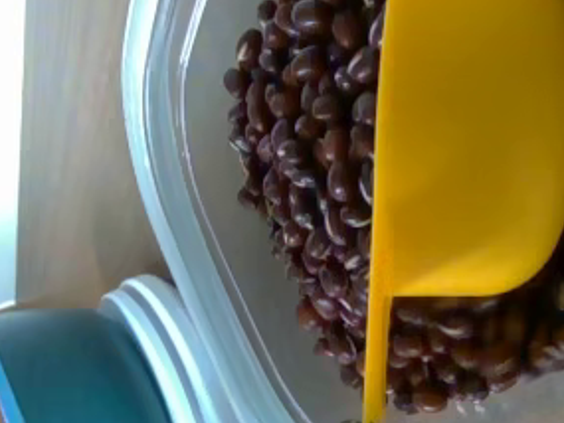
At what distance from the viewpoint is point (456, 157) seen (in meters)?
0.091

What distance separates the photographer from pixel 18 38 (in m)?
0.592

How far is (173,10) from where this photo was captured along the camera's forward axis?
0.443 feet

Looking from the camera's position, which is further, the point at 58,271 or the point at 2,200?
the point at 2,200

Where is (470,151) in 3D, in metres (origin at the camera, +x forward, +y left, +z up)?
(0.091, -0.028, 0.009)

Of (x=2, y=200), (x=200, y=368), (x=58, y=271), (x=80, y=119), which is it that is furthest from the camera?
(x=2, y=200)

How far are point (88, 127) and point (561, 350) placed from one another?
0.437 metres

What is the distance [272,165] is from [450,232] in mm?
69

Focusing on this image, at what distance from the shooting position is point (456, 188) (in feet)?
0.302

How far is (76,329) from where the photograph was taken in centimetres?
37.0

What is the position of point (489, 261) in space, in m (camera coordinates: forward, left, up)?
(0.095, -0.032, -0.008)

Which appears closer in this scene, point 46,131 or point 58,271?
point 46,131

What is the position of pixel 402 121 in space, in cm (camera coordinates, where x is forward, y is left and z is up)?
(9.1, -1.8, 1.3)

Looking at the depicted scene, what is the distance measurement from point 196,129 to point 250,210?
0.024 meters

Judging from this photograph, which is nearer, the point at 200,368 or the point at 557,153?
the point at 557,153

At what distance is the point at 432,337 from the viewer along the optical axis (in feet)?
0.410

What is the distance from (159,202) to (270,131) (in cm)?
3.3

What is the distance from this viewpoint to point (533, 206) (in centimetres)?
9.3

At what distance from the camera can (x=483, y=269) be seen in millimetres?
96

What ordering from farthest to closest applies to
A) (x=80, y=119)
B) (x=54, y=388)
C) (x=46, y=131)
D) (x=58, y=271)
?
(x=58, y=271) > (x=46, y=131) > (x=80, y=119) > (x=54, y=388)

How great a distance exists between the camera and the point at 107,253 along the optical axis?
0.545m
